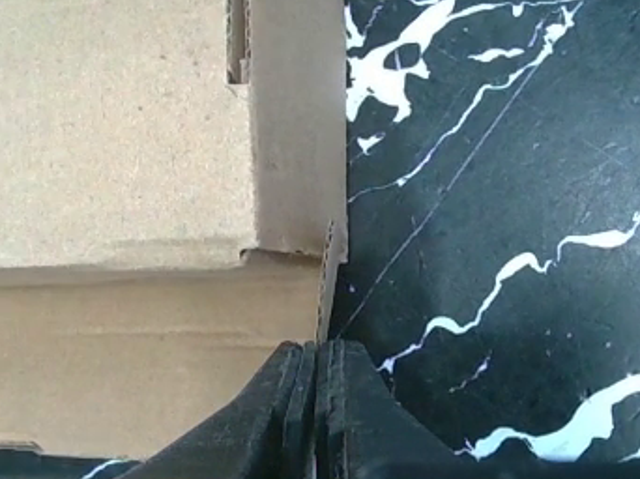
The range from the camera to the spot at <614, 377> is 15.9 centimeters.
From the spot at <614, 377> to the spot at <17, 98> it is 14.0 centimeters.
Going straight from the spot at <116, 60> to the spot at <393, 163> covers 6.9 centimeters.
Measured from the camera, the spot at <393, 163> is 18.1 centimeters away.
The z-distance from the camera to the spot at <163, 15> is 14.4 centimeters.
